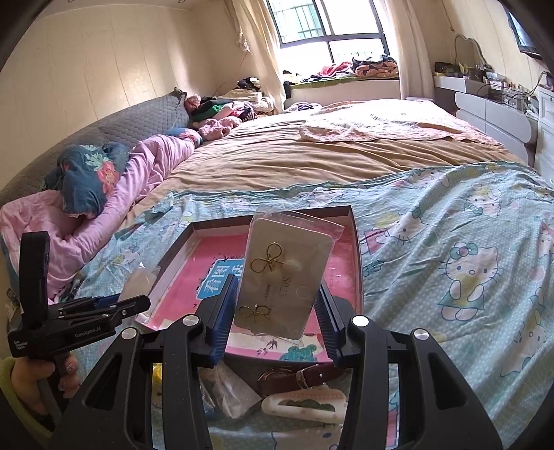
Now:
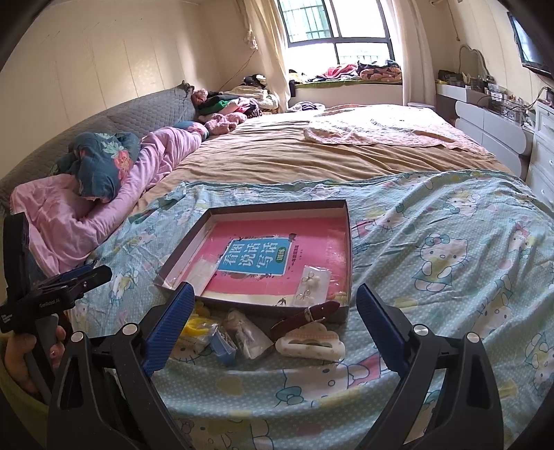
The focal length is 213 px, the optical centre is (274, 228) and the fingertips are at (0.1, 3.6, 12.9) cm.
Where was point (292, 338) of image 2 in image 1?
[283, 398]
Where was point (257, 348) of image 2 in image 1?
[239, 406]
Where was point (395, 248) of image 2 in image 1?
[416, 266]
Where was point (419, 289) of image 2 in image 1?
[446, 319]
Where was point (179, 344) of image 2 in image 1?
[154, 388]
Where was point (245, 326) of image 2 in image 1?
[225, 379]
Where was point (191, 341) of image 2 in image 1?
[161, 388]
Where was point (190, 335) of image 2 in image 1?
[159, 383]
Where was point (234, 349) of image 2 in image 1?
[212, 407]
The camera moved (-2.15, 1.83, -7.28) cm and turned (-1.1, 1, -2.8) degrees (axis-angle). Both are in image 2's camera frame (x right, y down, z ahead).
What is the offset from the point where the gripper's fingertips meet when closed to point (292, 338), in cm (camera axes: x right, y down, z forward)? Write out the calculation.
In image 1: (283, 398)
Lens distortion: too large to triangulate
Estimated depth ≈ 21.3 cm
Right of the camera ≈ 1.9 cm
Down from the camera ≈ 12.3 cm
From the fingertips = (right, down, depth) - fingertips = (1.9, 12.3, 21.3) - (0.1, 3.6, 12.9) = (1.8, 8.7, 8.4) cm
Is that point where the fingertips would close? no
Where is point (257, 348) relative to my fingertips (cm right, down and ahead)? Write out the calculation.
In image 1: (239, 406)
Lens distortion: too large to triangulate
Estimated depth ≈ 21.4 cm
Right of the camera ≈ -2.0 cm
Down from the camera ≈ 13.7 cm
From the fingertips = (right, down, depth) - fingertips = (-2.0, 13.7, 21.4) - (0.1, 3.6, 12.9) = (-2.1, 10.1, 8.5) cm
Is that point where the fingertips would close? no
